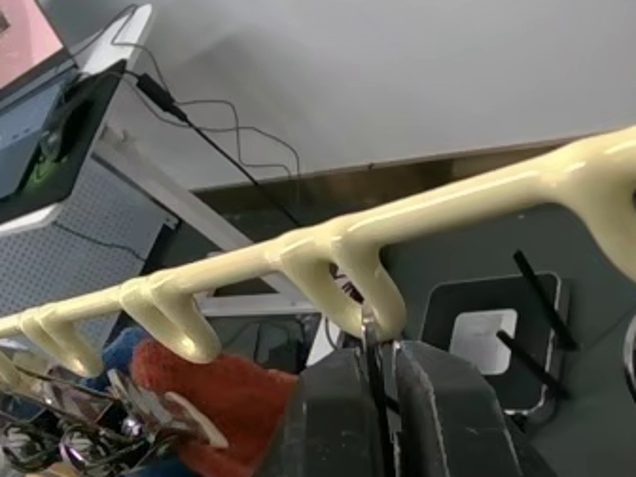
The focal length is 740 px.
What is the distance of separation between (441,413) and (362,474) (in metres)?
0.013

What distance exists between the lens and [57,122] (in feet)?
3.488

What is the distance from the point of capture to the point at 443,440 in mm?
72

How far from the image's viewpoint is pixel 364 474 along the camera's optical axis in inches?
2.64

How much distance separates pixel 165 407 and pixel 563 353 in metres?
0.983

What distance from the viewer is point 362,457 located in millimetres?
69

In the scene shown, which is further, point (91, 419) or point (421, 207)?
point (91, 419)

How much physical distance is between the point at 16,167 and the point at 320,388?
44.95 inches

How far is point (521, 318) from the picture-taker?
1.069 m

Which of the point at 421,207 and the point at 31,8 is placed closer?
the point at 421,207

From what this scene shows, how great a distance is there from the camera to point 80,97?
1.051 metres

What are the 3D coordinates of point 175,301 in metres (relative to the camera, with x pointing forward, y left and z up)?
(0.111, 0.022, -0.010)

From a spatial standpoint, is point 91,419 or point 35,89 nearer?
point 91,419

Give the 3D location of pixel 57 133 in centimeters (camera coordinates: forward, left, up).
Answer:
(103.3, 36.3, 14.5)

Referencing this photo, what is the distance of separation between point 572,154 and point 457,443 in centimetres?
3.2

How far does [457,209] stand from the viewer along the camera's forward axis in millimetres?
85

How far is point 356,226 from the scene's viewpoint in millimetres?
92
